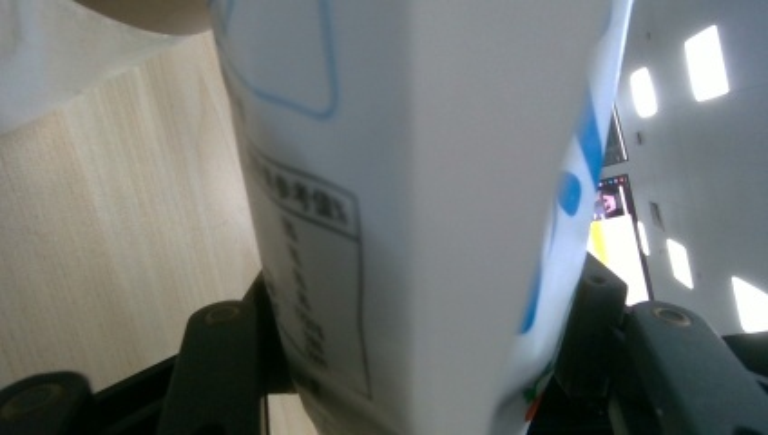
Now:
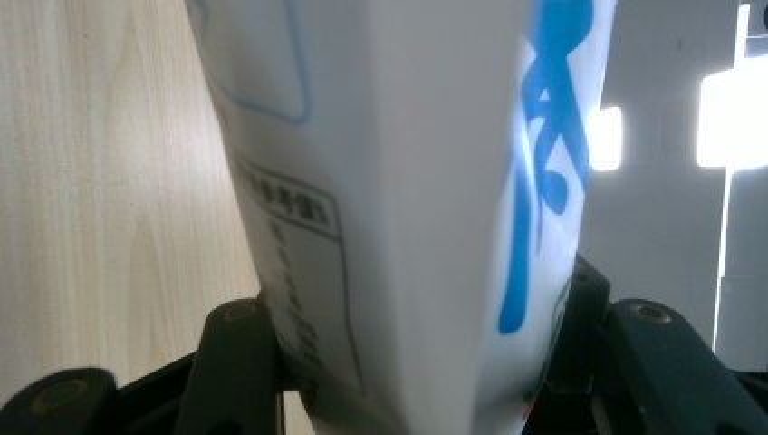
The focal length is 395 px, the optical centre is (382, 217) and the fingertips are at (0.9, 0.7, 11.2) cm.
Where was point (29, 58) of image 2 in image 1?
[135, 137]
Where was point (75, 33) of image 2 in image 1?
[163, 106]
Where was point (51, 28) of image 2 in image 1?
[146, 106]
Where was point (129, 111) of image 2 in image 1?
[217, 160]
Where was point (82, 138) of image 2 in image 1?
[184, 193]
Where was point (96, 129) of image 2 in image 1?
[195, 183]
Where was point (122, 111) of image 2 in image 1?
[211, 161]
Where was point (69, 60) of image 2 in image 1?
[164, 130]
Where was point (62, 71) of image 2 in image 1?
[161, 141]
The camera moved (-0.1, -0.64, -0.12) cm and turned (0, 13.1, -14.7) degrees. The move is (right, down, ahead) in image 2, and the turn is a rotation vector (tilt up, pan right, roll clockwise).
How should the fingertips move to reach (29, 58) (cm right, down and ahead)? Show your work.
Match in image 1: (135, 137)
Lens distortion: small
Without the rotation = (135, 137) rotated by (0, -13.1, 14.7) degrees = (24, 37)
Parallax in y = 37 − 58 = -21 px
Pixels from centre = 37 − 217 = -180 px
Depth = (focal length × move down − pixels from centre × move ahead) ÷ parallax = (395 × (-0.64) − (-180) × (-0.12)) ÷ (-21) = (-252.8 − 21.6) ÷ (-21) = -274.4 ÷ (-21) = 13.1 cm
Right of the camera = (x − centre x) × depth ÷ focal length = (29 − 382) × 13.1 ÷ 395 = -11.7 cm
Down from the camera = (y − centre y) × depth ÷ focal length = (58 − 217) × 13.1 ÷ 395 = -5.3 cm
Offset = (right, down, depth) − fingertips = (-11.7, -5.3, 13.1) − (0.9, 0.7, 11.2) = (-12.6, -6.0, 1.9) cm
Between the fingers? no
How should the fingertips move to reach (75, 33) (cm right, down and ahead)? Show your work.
Match in image 1: (163, 106)
Lens distortion: small
Without the rotation = (163, 106) rotated by (0, -13.1, 14.7) degrees = (71, 14)
Parallax in y = 14 − 33 = -19 px
Pixels from centre = 14 − 217 = -203 px
Depth = (focal length × move down − pixels from centre × move ahead) ÷ parallax = (395 × (-0.64) − (-203) × (-0.12)) ÷ (-19) = (-252.8 − 24.36) ÷ (-19) = -277.16 ÷ (-19) = 14.6 cm
Right of the camera ≈ -11.5 cm
Down from the camera ≈ -6.9 cm
Offset = (right, down, depth) − fingertips = (-11.5, -6.9, 14.6) − (0.9, 0.7, 11.2) = (-12.4, -7.6, 3.4) cm
Between the fingers? no
